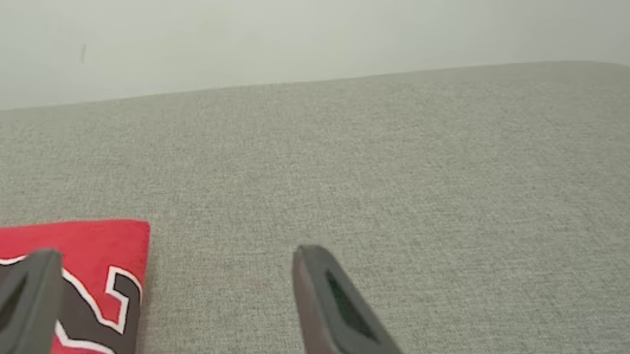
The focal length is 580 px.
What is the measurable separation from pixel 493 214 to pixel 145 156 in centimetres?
19.6

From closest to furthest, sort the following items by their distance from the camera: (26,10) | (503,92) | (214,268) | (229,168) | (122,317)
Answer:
(122,317) → (214,268) → (229,168) → (503,92) → (26,10)

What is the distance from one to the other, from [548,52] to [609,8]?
65 mm

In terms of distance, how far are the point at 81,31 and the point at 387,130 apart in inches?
14.66

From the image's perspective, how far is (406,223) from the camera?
0.290 meters

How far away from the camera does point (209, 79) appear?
0.632 m

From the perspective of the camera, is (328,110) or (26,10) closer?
(328,110)

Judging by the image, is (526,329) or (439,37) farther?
(439,37)

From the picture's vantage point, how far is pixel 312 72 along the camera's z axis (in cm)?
64.5

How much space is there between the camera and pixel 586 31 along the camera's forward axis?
673 mm

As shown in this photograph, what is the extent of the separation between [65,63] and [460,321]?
0.517 m

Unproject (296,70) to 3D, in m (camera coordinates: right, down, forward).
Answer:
(-0.022, -0.112, 0.641)

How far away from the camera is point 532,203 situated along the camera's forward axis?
310 millimetres

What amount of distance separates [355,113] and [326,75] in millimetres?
245

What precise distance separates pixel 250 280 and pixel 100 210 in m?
0.097

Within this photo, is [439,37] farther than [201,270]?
Yes

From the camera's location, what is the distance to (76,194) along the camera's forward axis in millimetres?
302

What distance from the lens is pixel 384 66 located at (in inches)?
25.86

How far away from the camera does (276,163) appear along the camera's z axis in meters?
0.339

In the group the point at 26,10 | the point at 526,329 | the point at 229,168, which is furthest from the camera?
the point at 26,10

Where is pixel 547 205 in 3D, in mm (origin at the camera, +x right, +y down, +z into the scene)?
(111, 15, 309)

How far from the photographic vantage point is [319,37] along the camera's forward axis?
632mm

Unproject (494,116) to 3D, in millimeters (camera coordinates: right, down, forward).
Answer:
(111, -37, 407)
